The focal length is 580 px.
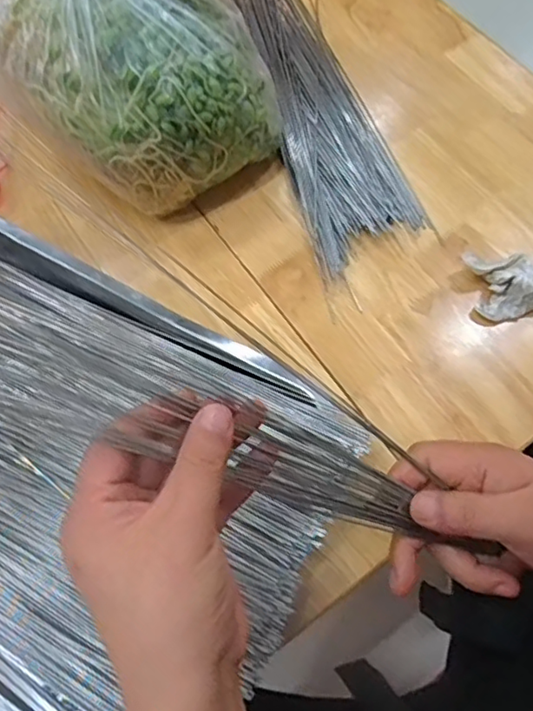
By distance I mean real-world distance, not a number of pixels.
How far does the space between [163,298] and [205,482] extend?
0.935 feet

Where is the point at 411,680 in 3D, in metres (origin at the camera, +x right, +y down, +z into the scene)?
(0.218, 0.487, 0.895)

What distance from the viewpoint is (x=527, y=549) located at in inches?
12.42

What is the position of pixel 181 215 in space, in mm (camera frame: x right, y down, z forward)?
(-81, -134, 556)

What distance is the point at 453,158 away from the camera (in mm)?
561

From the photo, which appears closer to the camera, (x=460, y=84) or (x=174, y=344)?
(x=174, y=344)

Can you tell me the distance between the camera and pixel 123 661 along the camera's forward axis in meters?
0.251

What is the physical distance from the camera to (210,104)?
18.63 inches

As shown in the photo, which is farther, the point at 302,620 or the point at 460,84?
the point at 460,84

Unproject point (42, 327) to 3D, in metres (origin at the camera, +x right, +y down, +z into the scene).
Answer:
(-0.186, -0.024, 0.494)

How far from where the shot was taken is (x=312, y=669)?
898 mm

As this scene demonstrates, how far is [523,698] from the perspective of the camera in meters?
0.471

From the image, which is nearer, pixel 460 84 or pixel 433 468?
pixel 433 468

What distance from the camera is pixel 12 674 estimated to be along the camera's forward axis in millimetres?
393

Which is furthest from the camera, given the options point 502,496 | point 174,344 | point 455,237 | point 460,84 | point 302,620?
point 460,84

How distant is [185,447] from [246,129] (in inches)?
13.00

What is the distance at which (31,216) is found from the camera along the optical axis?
0.573m

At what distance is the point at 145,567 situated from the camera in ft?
0.827

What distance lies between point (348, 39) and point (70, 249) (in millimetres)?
381

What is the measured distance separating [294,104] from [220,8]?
0.368 feet

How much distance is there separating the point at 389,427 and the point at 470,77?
1.301ft

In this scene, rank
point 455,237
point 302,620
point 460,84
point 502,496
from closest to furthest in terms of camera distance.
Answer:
1. point 502,496
2. point 302,620
3. point 455,237
4. point 460,84

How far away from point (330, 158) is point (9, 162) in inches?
12.76
